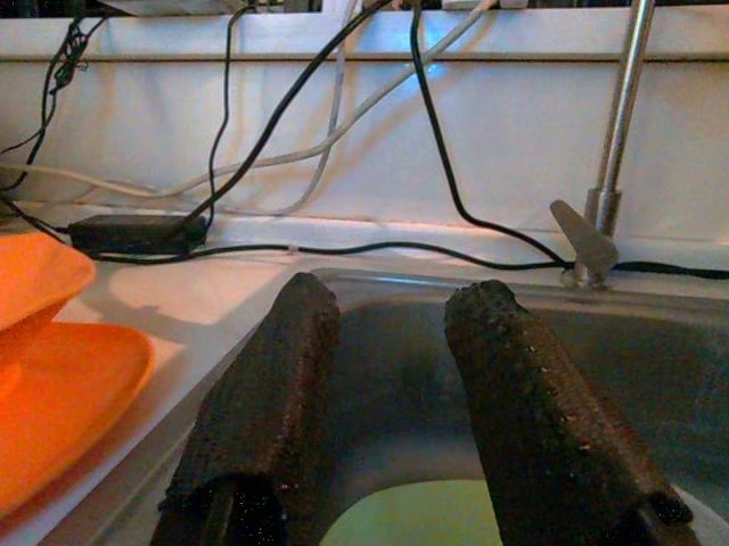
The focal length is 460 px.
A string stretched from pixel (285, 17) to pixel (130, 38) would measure 0.18 metres.
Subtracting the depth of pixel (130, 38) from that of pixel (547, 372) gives -0.41 metres.
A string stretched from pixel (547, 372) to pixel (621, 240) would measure 0.46 metres.
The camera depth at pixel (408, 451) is 0.41 metres.
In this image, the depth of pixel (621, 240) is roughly 0.46 metres.
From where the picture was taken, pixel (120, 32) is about 0.48 metres away.
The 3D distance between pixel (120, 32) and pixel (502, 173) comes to 0.43 metres.
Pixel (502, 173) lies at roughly 0.46 metres from the camera.
